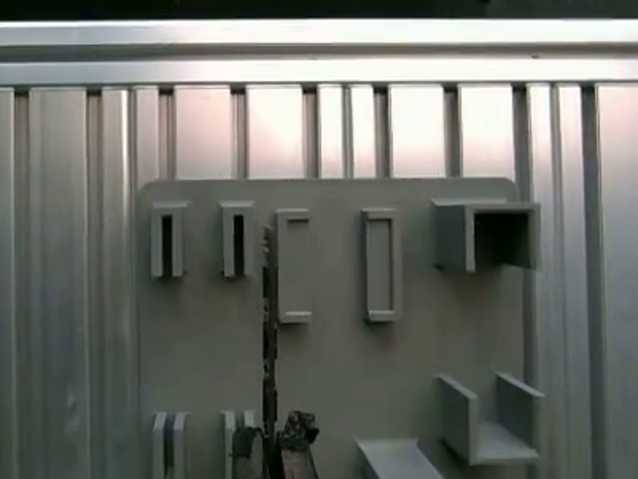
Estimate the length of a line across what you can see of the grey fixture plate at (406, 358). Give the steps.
Real size ≈ 20.7 cm
Edges: (140, 350), (522, 350)
Size in pixels = 522 - 140 = 382 px
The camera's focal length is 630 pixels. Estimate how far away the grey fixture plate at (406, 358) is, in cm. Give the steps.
Distance = focal length · real size / size in pixels = 630 · 20.7 / 382 = 34.1 cm
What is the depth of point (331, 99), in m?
0.348
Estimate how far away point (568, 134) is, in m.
0.351
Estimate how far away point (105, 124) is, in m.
0.344
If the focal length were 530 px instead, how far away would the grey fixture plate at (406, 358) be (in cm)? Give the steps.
Distance = focal length · real size / size in pixels = 530 · 20.7 / 382 = 28.7 cm
